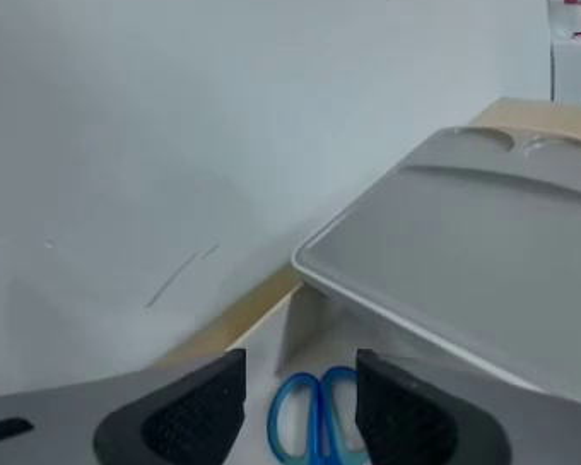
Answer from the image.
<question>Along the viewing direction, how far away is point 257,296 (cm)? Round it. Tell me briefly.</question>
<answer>From where the picture was taken, point 257,296 is about 29 cm away.</answer>
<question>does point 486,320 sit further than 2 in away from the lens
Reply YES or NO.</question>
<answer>YES.</answer>
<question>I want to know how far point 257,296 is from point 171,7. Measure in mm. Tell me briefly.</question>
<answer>Point 257,296 and point 171,7 are 296 mm apart.</answer>
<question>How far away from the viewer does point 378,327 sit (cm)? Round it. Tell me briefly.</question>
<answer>Point 378,327 appears at a camera distance of 12 cm.</answer>
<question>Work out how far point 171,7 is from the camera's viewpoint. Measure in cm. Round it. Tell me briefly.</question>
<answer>In this image, the depth of point 171,7 is roughly 16 cm.</answer>
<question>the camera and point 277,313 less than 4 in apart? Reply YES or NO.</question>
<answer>NO.</answer>
